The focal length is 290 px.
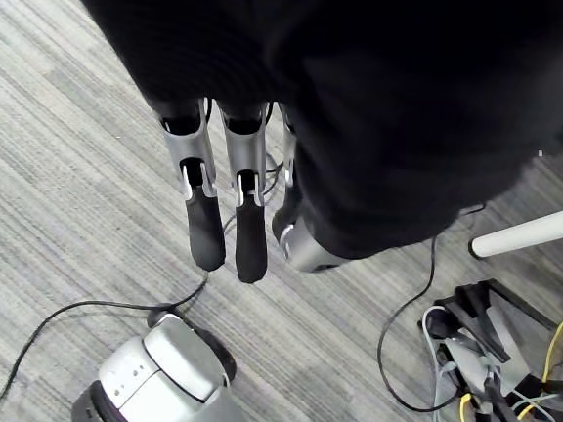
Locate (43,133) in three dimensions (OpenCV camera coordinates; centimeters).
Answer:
(-48.8, -15.8, 62.4)

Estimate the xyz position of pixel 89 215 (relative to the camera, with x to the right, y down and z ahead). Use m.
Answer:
(-0.374, 0.009, 0.584)

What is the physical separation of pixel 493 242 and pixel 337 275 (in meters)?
0.431

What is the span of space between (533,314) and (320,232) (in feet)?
3.009

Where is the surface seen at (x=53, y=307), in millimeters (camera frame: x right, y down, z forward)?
(-402, 170, 521)

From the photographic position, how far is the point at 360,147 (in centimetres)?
7.1

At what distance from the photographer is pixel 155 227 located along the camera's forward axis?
1.980 feet

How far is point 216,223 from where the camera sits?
0.142 meters

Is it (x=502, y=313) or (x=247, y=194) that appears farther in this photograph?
(x=502, y=313)

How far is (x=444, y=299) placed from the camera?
26.56 inches

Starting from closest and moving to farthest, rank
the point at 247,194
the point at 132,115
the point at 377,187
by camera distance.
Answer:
1. the point at 377,187
2. the point at 247,194
3. the point at 132,115

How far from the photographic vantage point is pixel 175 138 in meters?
0.117

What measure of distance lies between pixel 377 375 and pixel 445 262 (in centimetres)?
33.7

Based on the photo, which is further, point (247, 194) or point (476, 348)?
point (476, 348)

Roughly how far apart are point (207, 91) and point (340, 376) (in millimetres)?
655

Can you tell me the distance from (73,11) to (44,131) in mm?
335

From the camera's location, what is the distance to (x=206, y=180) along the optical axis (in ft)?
0.427

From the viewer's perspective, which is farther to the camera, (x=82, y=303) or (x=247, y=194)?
(x=82, y=303)

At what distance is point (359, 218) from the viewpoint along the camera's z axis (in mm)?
89

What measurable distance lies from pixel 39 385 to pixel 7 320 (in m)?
0.124

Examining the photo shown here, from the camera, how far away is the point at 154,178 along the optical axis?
639 millimetres

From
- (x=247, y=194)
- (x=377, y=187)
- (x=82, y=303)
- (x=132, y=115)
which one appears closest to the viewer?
(x=377, y=187)

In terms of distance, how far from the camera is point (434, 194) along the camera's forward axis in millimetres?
73
